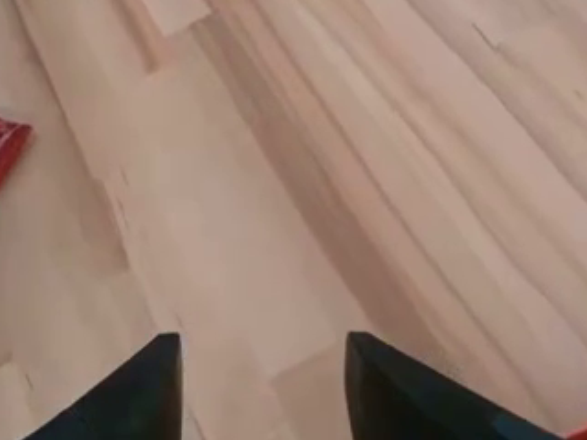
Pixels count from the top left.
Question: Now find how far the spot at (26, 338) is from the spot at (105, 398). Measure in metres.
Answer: 0.323m

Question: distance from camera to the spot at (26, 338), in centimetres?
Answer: 35.7cm

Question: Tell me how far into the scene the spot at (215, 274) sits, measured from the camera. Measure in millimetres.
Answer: 366mm

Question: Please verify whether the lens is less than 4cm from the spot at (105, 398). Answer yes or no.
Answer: no

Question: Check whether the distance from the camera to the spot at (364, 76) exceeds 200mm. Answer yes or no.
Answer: yes

